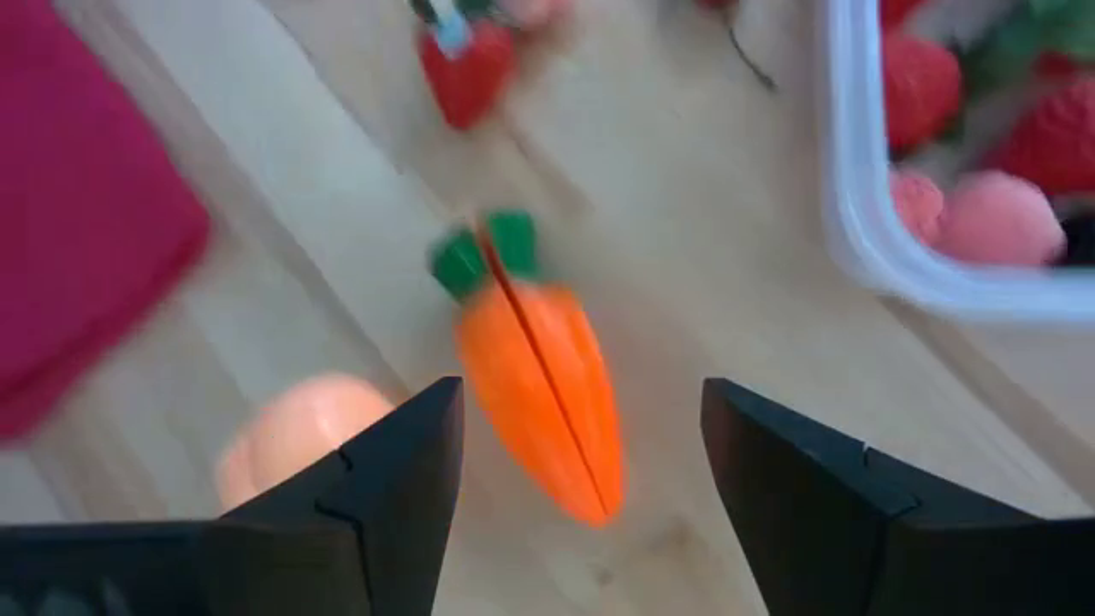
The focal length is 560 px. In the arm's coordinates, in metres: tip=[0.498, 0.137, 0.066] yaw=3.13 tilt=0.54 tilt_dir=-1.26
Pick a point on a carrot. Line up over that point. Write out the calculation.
Carrot: at (539, 385)
Where the gripper would land: (620, 401)
Offset right in the picture ≈ -0.023 m
Offset up in the picture ≈ 0.005 m
Picture right, in the arm's axes = (cos(yaw), sin(yaw)) = (cos(3.13), sin(3.13)) = (-1.000, 0.012)
Picture up, in the arm's axes = (-sin(yaw), cos(yaw)) = (-0.012, -1.000)
Move = offset right × picture right + offset up × picture up = -0.023 × (-1.000, 0.012) + 0.005 × (-0.012, -1.000) = (0.023, -0.005) m
Goal = tip + move = (0.498, 0.137) + (0.023, -0.005) = (0.521, 0.132) m
Length of the move = √(0.023² + (-0.005)²) = 0.024 m
Lined up before moving (within 0.02 m)? 0.024 ≥ 0.02, so no
